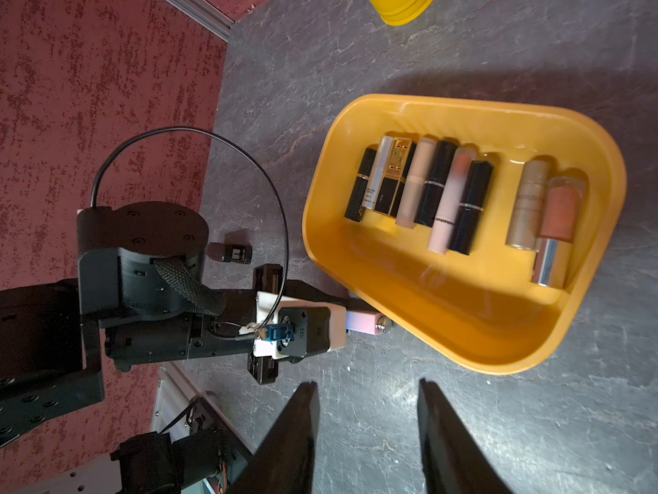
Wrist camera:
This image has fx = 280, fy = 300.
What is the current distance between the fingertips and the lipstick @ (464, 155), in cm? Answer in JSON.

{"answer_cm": 21.8}

